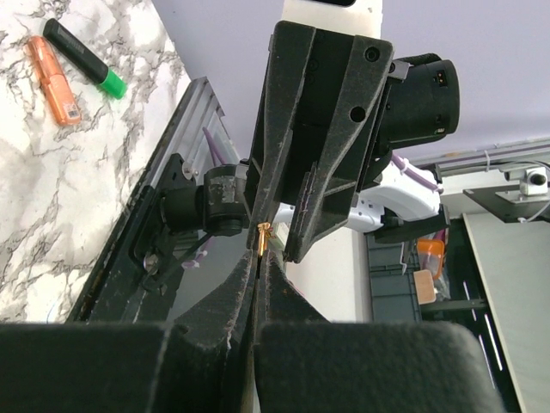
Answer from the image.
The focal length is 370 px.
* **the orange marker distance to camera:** 36.7 centimeters
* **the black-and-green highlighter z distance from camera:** 40.8 centimeters
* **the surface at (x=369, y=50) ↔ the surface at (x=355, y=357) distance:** 18.7 centimeters
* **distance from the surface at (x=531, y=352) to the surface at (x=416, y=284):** 79.4 centimeters
